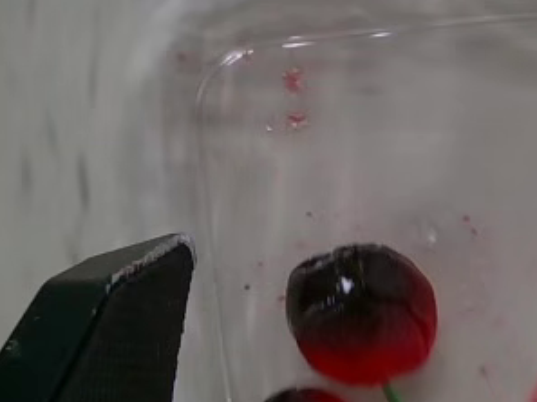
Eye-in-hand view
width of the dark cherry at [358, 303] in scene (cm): 3.1
